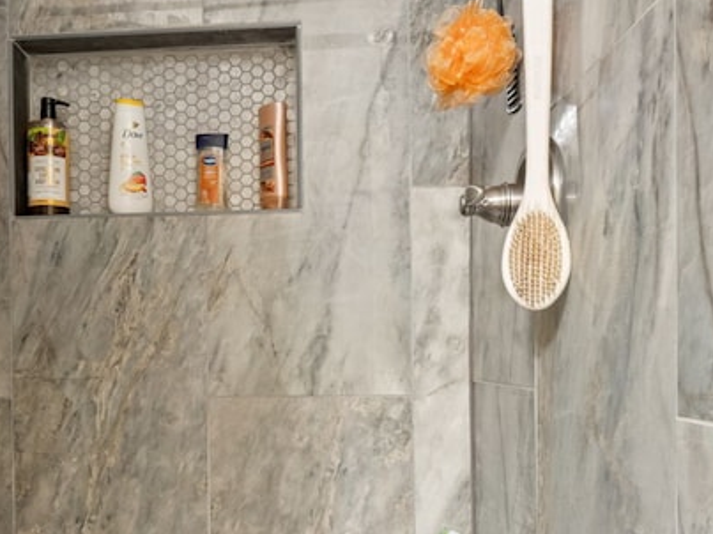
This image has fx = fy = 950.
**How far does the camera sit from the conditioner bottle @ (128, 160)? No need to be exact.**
About 1.6 metres from the camera.

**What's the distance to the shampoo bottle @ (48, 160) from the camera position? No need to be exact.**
Around 1.6 metres.

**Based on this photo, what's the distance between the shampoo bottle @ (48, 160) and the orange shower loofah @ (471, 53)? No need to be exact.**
Roughly 0.8 metres.

